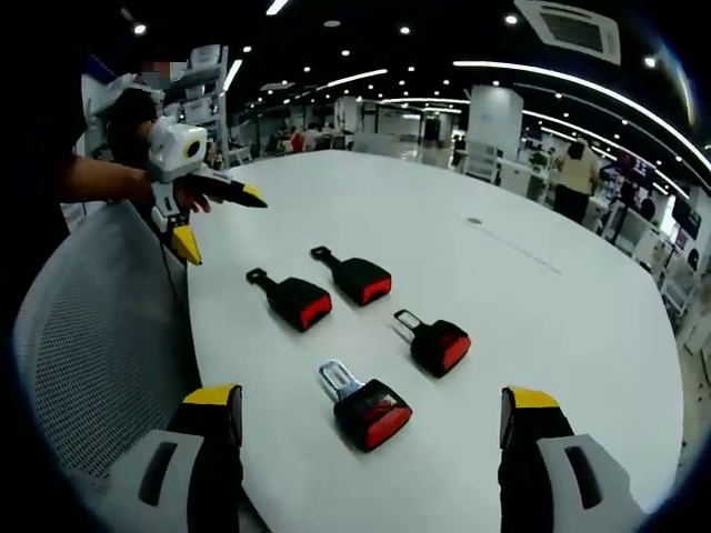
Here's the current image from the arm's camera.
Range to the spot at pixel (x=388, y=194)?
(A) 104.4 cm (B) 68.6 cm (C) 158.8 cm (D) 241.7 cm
(B) 68.6 cm
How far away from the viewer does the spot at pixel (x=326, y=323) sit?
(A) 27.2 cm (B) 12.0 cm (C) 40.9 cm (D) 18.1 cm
(A) 27.2 cm
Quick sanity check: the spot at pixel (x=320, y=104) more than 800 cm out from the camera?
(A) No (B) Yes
(A) No
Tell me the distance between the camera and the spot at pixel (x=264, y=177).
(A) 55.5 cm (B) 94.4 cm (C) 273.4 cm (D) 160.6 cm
(B) 94.4 cm
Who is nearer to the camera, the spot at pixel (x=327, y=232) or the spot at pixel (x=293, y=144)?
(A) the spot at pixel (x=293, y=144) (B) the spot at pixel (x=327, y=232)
(B) the spot at pixel (x=327, y=232)
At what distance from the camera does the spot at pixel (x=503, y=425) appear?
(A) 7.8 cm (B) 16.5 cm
(A) 7.8 cm
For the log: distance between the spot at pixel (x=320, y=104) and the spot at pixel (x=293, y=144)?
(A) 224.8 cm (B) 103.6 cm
(A) 224.8 cm
